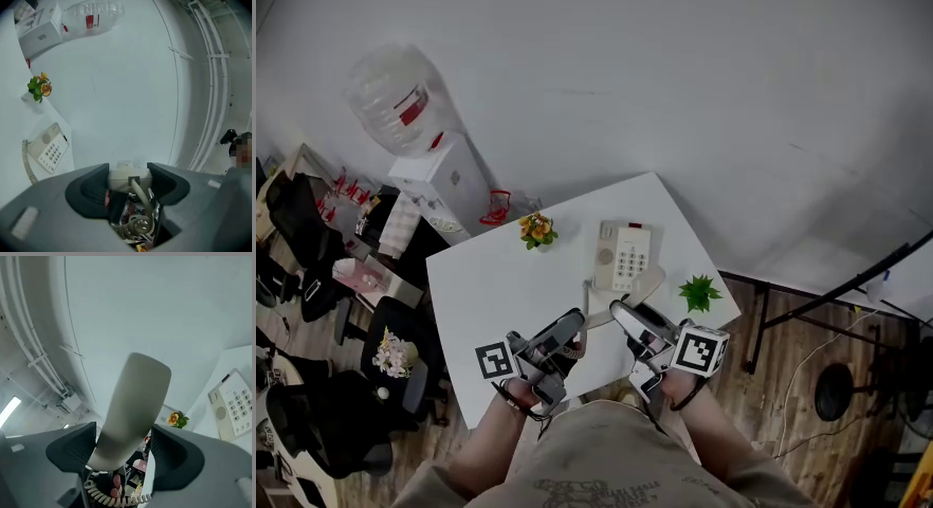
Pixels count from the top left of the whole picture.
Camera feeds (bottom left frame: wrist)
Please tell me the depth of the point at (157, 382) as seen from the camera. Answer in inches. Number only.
3.0
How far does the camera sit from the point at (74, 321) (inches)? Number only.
31.0
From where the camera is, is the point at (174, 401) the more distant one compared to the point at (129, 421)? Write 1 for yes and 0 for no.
1
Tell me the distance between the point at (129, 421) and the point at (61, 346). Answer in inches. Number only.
69.5
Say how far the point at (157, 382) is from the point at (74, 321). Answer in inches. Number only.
45.0
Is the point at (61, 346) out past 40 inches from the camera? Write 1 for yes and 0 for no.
1
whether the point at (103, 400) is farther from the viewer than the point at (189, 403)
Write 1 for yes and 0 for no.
1
